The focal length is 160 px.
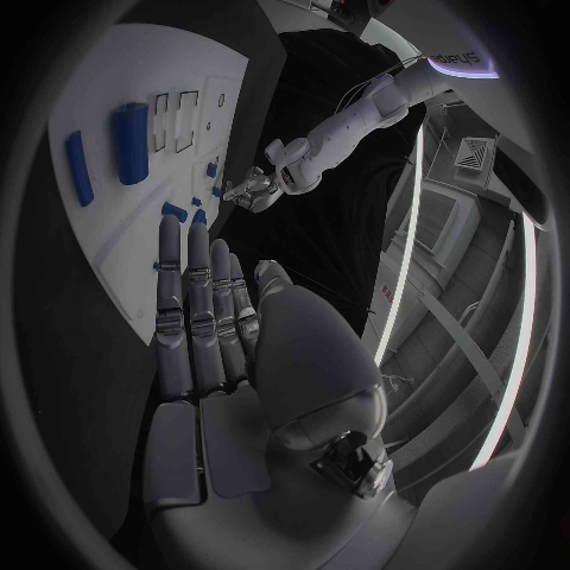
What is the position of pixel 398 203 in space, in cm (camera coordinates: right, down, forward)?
(220.7, -122.8, 237.8)

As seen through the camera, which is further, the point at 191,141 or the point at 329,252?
the point at 329,252

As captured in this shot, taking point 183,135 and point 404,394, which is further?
point 404,394

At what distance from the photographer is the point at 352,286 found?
1.049 m

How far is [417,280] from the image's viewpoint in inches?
75.23

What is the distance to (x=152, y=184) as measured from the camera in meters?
0.157

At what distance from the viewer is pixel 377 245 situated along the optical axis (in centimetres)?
107.2

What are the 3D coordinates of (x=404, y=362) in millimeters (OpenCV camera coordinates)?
(2150, 1081, 2170)

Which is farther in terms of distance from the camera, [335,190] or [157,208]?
[335,190]

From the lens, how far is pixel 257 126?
0.545 m

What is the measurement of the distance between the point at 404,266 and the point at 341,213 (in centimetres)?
116.1

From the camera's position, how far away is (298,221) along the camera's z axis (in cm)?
92.7

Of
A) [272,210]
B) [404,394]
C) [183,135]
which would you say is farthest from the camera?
[404,394]

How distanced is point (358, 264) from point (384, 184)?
0.633 meters

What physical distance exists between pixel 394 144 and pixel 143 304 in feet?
5.671

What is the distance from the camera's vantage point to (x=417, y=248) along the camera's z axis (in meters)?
2.021

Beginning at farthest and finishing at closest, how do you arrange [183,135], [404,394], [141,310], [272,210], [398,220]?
[398,220] → [404,394] → [272,210] → [141,310] → [183,135]

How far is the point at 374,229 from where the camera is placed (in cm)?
105.5

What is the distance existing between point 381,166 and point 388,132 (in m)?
0.298

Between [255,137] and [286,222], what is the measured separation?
16.64 inches

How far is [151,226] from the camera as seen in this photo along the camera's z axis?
17.5 cm

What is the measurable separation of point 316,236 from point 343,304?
42.3 cm

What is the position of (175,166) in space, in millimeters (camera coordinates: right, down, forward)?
(-163, -147, 190)
